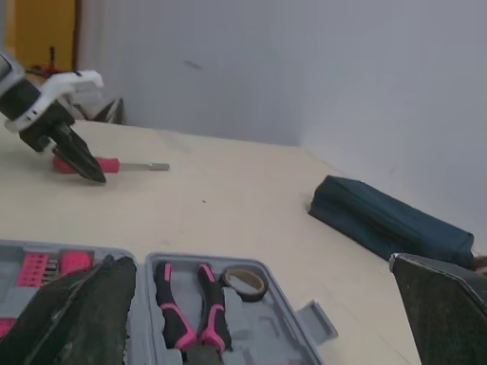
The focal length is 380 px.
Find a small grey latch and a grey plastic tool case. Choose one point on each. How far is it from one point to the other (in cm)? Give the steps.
Small grey latch: pixel (313, 318), depth ~ 31.2 cm
Grey plastic tool case: pixel (271, 336), depth ~ 30.3 cm
Offset in the image plane ~ 3.7 cm
Depth offset = 31.2 - 30.3 = 0.9 cm
Distance = sqrt(offset in the image plane**2 + depth offset**2) = sqrt(3.7**2 + 0.9**2) = 3.8 cm
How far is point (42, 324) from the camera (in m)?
0.062
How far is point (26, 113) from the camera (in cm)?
41.3
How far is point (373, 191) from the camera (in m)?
0.654
